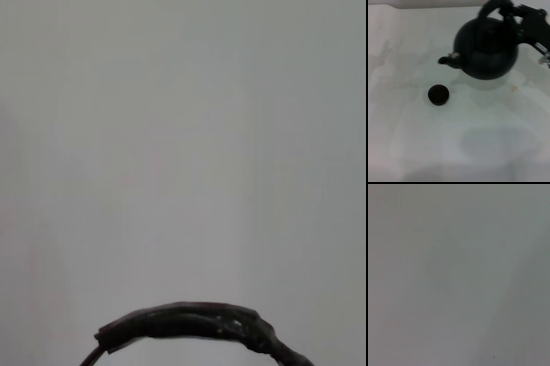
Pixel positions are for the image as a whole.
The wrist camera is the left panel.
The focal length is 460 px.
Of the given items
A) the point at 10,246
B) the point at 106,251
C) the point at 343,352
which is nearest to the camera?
the point at 343,352

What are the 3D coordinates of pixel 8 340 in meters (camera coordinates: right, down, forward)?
(-0.304, 0.275, 0.828)

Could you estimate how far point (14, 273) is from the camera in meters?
0.822

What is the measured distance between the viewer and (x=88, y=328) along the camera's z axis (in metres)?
0.692

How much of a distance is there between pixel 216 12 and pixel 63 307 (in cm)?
49.4

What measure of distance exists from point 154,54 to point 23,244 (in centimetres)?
40.9

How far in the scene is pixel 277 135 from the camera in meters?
0.487

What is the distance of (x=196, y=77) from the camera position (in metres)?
0.567

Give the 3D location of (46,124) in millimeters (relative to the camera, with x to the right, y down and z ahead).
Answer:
(-221, -95, 762)

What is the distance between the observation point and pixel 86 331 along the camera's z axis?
693mm

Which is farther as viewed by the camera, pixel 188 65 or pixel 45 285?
pixel 45 285

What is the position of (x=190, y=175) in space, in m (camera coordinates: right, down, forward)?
(0.009, -0.010, 0.571)

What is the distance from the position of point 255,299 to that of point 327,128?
0.198 m

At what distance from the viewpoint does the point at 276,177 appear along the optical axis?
1.599 feet

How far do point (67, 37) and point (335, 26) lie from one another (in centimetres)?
42.1

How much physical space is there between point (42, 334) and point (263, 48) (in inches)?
22.44

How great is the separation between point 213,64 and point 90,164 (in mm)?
257

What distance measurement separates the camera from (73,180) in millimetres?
727

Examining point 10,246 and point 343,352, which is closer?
point 343,352

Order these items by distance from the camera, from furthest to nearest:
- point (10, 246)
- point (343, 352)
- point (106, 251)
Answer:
point (10, 246) → point (106, 251) → point (343, 352)

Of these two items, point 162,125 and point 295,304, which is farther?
point 162,125

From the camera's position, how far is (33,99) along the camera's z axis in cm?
77.8

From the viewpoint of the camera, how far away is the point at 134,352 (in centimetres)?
62.4
